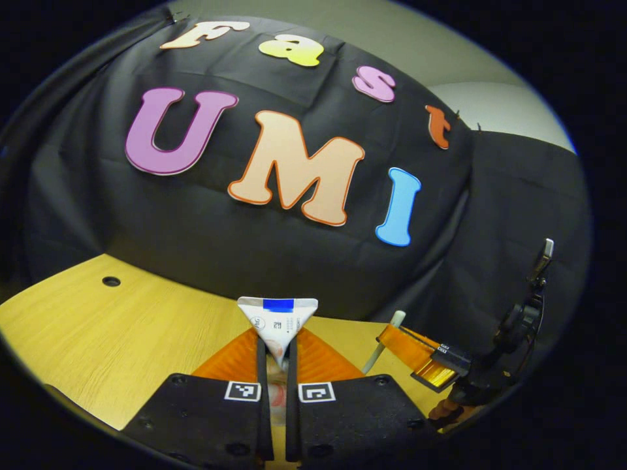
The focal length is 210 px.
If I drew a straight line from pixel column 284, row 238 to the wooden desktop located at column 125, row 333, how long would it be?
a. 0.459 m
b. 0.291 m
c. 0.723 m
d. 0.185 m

a. 0.459 m

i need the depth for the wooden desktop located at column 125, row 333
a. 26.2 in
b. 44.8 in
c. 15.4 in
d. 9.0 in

d. 9.0 in

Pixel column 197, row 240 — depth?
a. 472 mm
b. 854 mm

a. 472 mm

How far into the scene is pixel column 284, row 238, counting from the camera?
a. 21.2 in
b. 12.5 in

a. 21.2 in

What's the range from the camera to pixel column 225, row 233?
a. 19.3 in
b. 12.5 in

a. 19.3 in

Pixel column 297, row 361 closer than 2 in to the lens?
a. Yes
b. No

b. No

